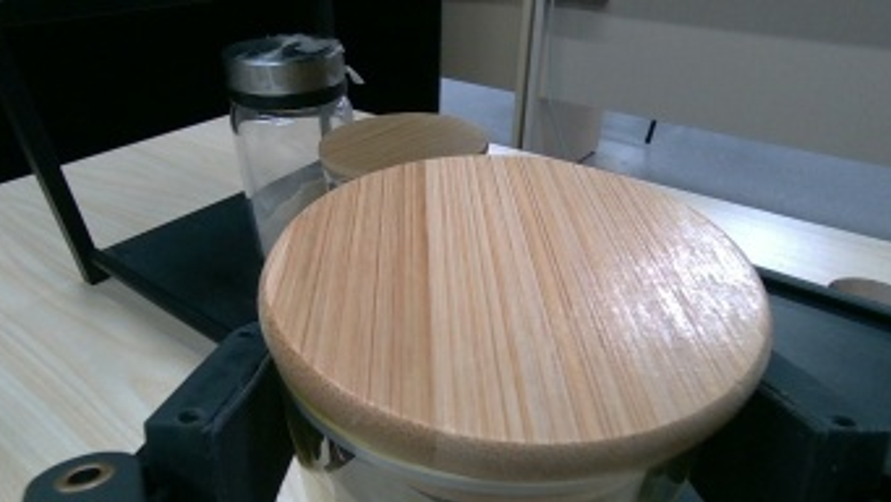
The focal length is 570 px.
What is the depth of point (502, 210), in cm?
9.1
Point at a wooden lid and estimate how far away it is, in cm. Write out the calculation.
Location: (518, 312)
Edge pixels: (262, 318), (769, 318)
Size in the image = 769 - 262 = 507 px
Real size ≈ 6.4 cm
Depth = focal length * real size / size in the image = 570 * 6.4 / 507 = 7.2 cm
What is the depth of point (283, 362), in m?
0.067
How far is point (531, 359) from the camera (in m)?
0.065
